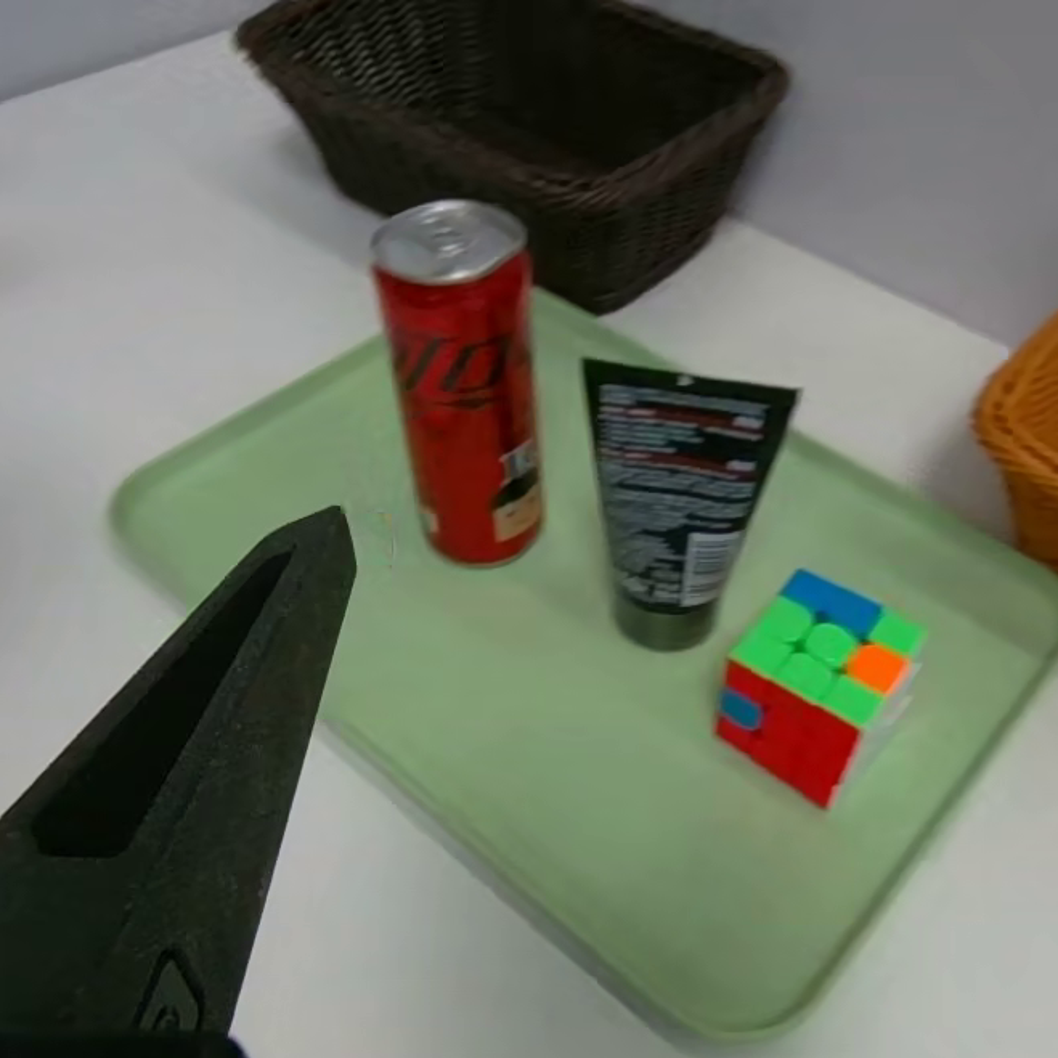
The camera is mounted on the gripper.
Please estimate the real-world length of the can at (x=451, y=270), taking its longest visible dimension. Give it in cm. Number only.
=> 15.1
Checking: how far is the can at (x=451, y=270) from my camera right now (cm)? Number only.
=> 36.5
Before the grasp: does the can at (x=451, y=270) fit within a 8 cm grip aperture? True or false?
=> true
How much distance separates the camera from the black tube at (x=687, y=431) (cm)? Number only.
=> 37.3
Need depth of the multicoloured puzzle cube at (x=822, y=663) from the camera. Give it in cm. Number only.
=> 37.3
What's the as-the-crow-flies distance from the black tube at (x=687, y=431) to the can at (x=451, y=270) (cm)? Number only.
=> 10.0
